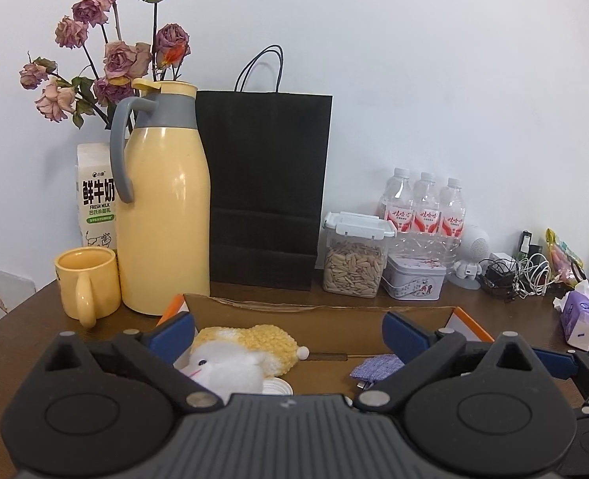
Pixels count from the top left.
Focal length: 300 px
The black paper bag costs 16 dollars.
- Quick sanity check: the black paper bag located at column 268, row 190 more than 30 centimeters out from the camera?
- yes
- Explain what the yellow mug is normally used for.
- It is normally used for drinking beverages such as coffee or tea.
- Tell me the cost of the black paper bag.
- The black paper bag costs 16 dollars.
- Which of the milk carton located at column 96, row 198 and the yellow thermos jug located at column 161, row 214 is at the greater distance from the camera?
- the milk carton
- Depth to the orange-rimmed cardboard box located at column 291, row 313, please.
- 30.7 centimeters
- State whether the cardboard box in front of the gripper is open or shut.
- Open at the top
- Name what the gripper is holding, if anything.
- Nothing
